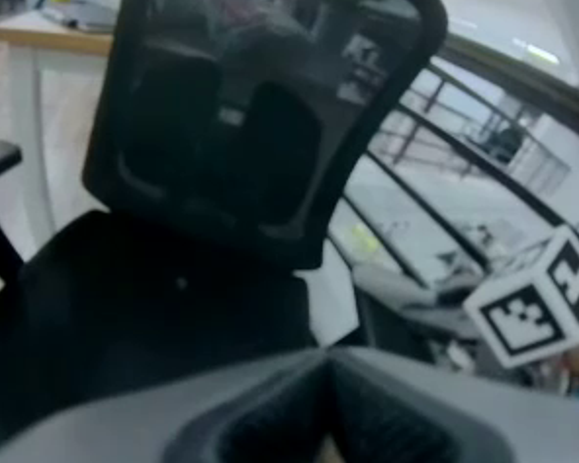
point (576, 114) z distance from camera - 36 centimeters
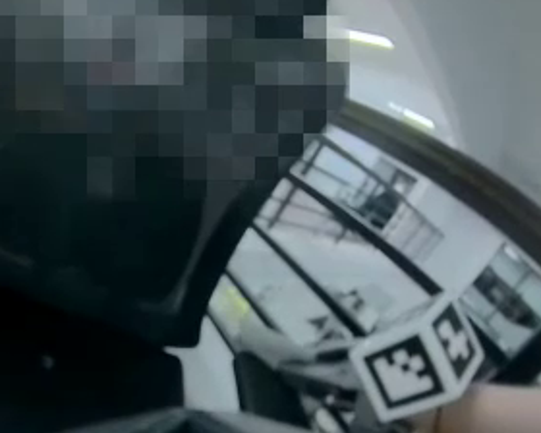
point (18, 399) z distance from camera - 23 centimeters
